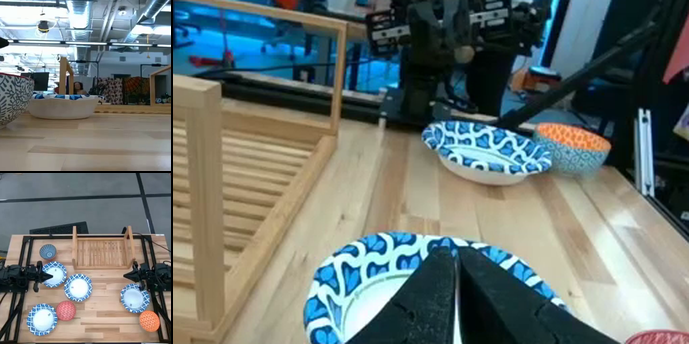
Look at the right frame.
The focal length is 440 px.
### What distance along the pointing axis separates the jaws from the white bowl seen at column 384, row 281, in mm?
207 mm

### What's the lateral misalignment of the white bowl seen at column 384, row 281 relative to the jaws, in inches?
1.4 in to the left

